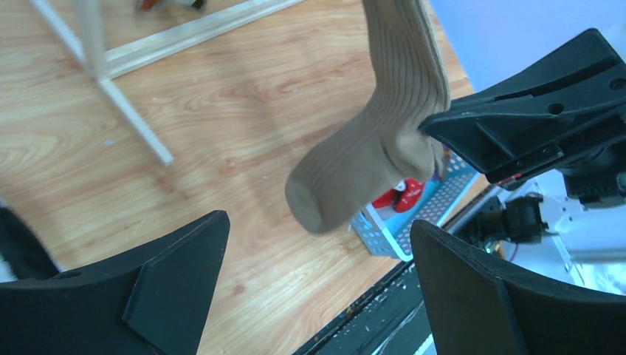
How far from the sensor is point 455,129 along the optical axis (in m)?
0.21

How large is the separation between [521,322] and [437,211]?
1.692 ft

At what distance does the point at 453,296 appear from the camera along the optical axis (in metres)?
0.10

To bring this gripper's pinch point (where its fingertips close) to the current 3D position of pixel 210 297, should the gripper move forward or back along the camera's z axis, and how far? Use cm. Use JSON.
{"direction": "back", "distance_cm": 1.9}

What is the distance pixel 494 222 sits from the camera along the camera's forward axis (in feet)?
2.15

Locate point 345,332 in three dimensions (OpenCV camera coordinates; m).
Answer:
(0.040, 0.231, 0.485)

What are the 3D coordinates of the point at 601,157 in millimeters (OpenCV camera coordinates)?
(244, -20, 271)

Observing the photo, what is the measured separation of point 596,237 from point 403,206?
63.2 centimetres

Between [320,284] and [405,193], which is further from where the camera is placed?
[405,193]

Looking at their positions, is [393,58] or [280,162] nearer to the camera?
[393,58]

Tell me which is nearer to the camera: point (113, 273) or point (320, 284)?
point (113, 273)

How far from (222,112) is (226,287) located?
0.25m

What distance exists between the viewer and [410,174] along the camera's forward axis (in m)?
0.23

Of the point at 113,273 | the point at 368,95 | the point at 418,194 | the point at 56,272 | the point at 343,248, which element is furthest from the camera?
the point at 368,95

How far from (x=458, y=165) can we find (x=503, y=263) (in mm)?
602

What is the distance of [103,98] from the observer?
0.40 meters

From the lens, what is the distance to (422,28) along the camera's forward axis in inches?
6.99

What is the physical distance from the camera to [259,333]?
423 millimetres

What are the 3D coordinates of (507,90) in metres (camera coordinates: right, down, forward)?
(0.124, -0.059, 0.206)

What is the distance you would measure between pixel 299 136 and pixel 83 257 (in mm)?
332

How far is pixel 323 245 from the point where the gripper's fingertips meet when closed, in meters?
0.36

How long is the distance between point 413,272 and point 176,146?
449 millimetres

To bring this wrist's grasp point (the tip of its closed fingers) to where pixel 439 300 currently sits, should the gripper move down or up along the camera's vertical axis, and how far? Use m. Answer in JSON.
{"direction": "down", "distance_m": 0.024}

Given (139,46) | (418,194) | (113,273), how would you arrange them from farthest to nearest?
(418,194)
(139,46)
(113,273)

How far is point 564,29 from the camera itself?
27.86 inches

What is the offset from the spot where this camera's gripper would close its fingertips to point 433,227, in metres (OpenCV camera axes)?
(0.046, 0.000, -0.024)

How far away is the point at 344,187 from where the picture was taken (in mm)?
263
